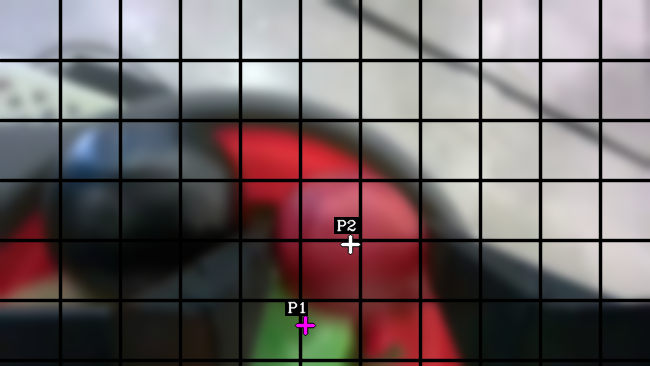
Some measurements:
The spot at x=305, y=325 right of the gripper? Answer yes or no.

No

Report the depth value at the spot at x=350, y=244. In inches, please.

4 in

